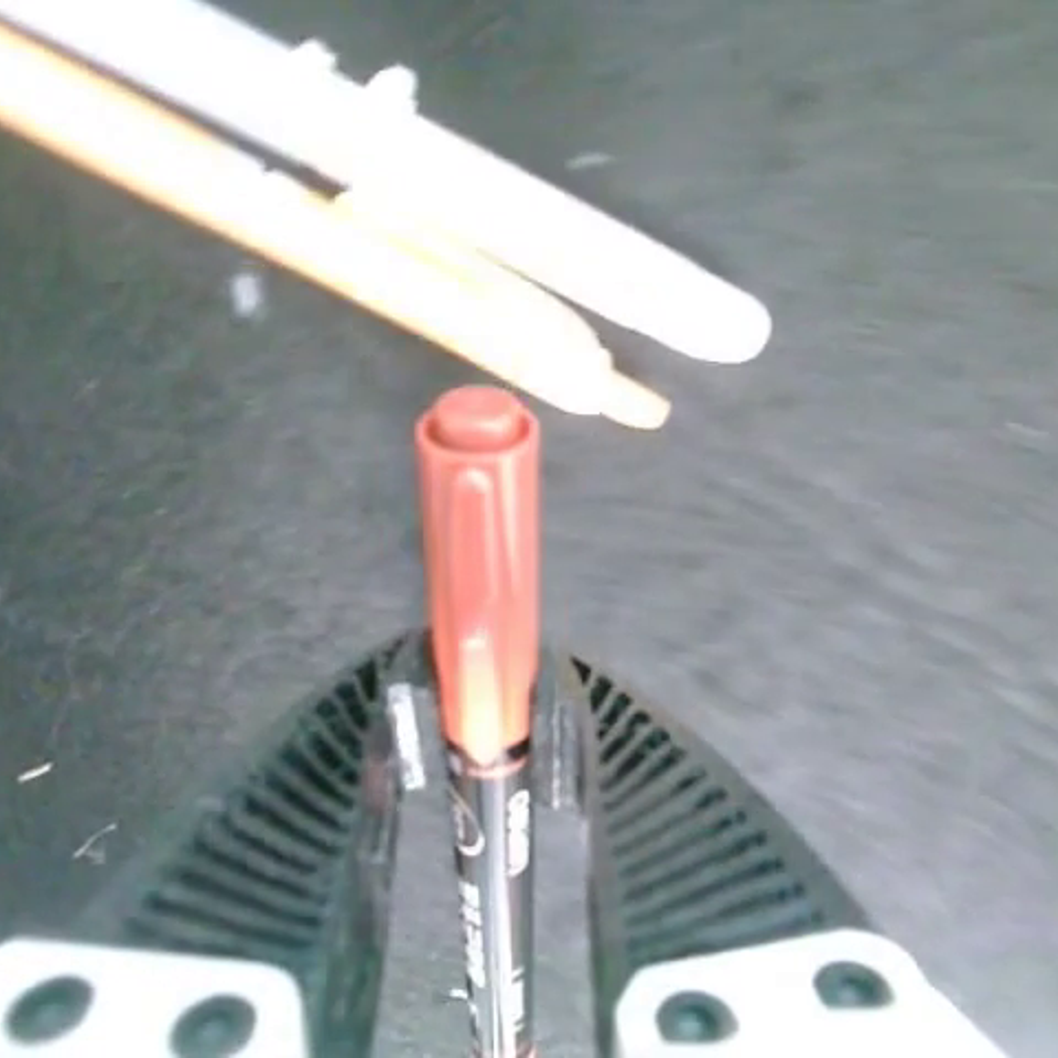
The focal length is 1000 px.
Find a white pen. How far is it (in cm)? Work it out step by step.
Pixel: (281, 98)
Edges: (356, 188), (411, 75)
Span in the image = √((411 − 356)² + (188 − 75)²) = 126 px
Real span ≈ 2.2 cm
Depth = focal length × real span ÷ span in the image = 1000 × 2.2 ÷ 126 = 17.5 cm
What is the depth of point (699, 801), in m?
0.10
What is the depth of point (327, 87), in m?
0.17
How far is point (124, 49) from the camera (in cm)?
16.6
